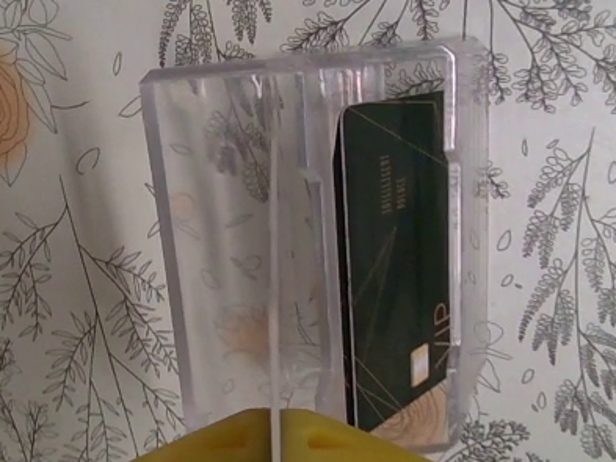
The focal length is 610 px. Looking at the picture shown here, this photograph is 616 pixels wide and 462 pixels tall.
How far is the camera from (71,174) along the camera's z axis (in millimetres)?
194

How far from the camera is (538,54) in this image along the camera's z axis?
0.587 feet

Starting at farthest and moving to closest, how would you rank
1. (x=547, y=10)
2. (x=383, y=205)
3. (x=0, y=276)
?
(x=0, y=276) → (x=547, y=10) → (x=383, y=205)

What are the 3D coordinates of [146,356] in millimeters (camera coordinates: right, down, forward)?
(-56, 44, 211)

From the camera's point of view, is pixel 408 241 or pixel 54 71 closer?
pixel 408 241

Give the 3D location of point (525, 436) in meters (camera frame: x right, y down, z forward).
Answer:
(0.074, 0.070, 0.213)

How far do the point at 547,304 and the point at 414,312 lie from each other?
57mm

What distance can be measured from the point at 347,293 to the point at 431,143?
0.045m

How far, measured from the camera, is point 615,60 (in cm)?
17.9

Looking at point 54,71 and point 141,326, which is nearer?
point 54,71

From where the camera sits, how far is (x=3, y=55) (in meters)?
0.184

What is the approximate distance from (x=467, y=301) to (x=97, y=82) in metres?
0.136

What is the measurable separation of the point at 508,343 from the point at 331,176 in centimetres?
9.8

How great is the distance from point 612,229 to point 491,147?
0.045 metres

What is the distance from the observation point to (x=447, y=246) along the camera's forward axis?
0.172 meters

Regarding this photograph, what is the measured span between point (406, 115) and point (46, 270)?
0.433 ft

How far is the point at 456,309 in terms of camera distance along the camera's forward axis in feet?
0.600

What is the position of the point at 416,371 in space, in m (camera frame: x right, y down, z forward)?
(0.030, 0.039, 0.174)

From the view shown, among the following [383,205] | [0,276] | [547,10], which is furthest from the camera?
[0,276]

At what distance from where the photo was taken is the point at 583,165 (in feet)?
0.614

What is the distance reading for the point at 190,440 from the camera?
7.9cm

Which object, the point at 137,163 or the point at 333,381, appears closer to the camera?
the point at 333,381

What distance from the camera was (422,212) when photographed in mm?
162
